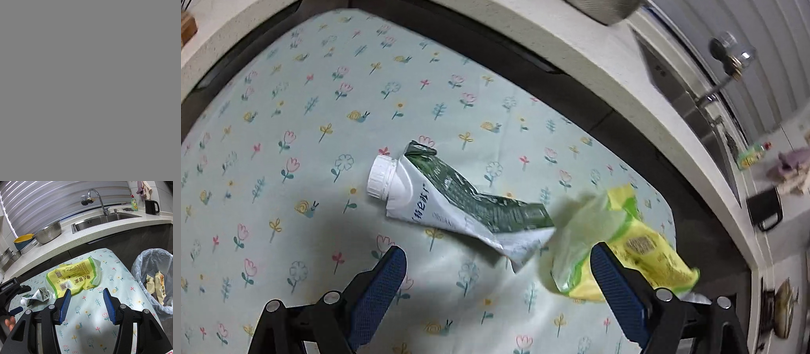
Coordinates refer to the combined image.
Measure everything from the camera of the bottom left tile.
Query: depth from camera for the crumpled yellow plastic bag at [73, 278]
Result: 23.8 cm
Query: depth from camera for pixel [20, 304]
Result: 29.0 cm
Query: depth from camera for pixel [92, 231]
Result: 41.5 cm
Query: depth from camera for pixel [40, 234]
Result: 49.9 cm
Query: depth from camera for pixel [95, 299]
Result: 21.0 cm
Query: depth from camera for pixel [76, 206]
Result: 75.8 cm
